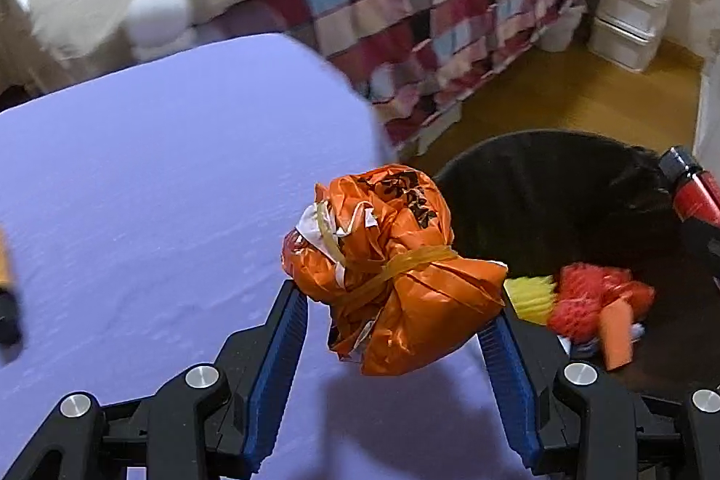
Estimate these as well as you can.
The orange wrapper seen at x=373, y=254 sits 10cm from the camera.
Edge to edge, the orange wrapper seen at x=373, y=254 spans 5cm.
